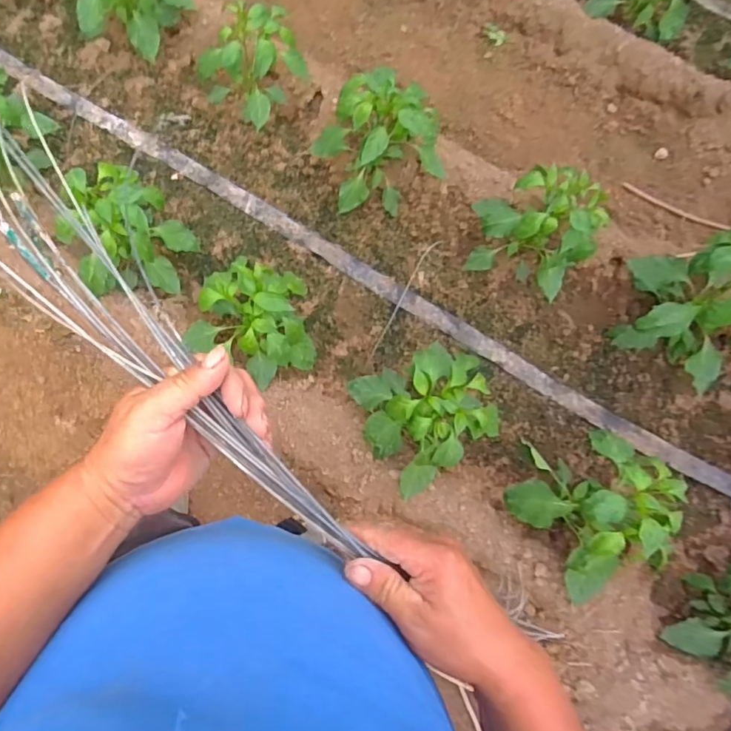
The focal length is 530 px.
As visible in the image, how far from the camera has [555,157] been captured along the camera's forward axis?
5.489 feet

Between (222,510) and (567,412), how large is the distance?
0.976 m

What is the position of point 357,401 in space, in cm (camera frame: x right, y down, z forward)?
(-3.2, 9.3, 134.7)

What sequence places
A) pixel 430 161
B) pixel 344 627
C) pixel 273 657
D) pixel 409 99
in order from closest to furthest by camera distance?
pixel 273 657 < pixel 344 627 < pixel 409 99 < pixel 430 161

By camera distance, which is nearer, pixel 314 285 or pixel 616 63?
pixel 314 285

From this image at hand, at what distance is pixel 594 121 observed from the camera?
1.716 m

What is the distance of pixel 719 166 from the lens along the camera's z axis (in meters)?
1.706

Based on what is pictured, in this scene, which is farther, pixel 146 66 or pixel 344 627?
pixel 146 66

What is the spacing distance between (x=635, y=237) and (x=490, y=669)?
153.0cm

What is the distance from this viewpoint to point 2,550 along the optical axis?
1.024 ft

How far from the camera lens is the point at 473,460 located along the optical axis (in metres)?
1.468

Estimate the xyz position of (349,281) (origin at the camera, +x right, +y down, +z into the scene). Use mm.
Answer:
(-60, -238, 1539)

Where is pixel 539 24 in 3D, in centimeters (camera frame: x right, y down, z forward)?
(50.4, -102.9, 172.9)

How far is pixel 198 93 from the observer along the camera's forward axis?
5.225 ft

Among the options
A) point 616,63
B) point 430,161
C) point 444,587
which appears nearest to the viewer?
point 444,587

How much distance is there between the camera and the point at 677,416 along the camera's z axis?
1.608 meters

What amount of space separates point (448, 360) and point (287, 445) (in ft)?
1.501

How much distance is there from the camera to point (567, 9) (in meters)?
1.694

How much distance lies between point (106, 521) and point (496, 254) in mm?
1431

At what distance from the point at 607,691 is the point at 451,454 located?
73.6cm

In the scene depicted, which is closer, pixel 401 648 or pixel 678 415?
pixel 401 648

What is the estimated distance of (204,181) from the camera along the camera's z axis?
152.3 centimetres

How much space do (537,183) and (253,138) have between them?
0.813 m
